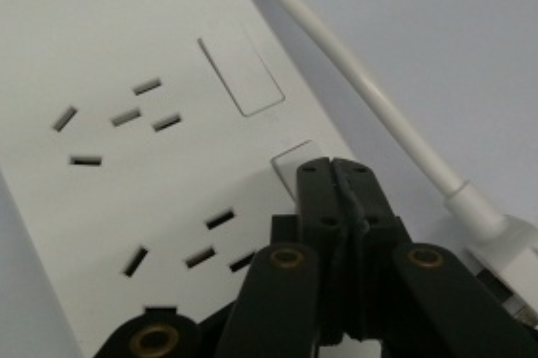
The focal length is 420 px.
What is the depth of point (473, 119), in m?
0.160
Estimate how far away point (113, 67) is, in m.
0.118
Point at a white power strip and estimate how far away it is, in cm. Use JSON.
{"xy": [152, 117], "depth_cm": 11.5}
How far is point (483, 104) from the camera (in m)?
0.163
